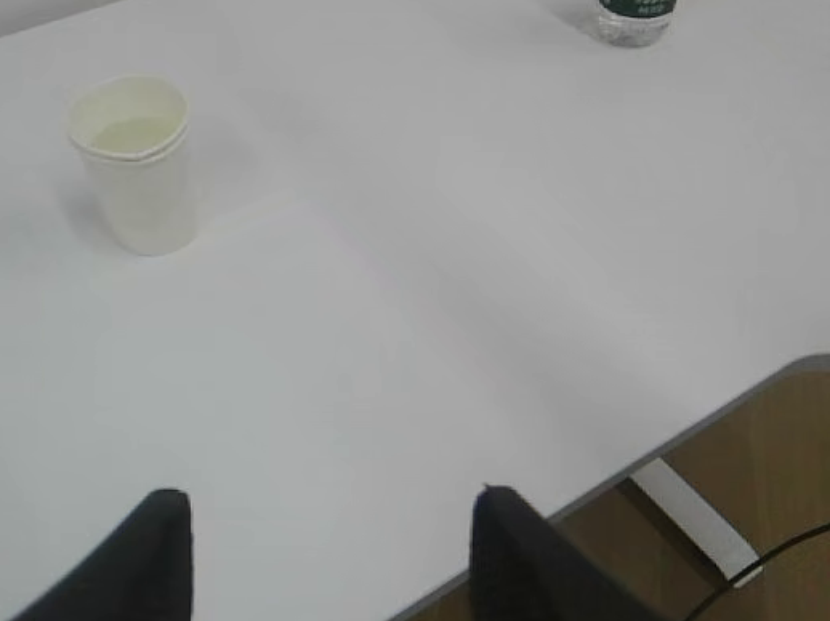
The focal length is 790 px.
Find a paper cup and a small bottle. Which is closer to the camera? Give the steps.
Paper cup: at (130, 122), depth ≈ 46.9 cm
Small bottle: at (635, 10), depth ≈ 59.7 cm
Compare the depths: 46.9 < 59.7
Answer: paper cup
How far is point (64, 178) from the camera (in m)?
0.540
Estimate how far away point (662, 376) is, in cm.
42.3
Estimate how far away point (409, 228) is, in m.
0.501
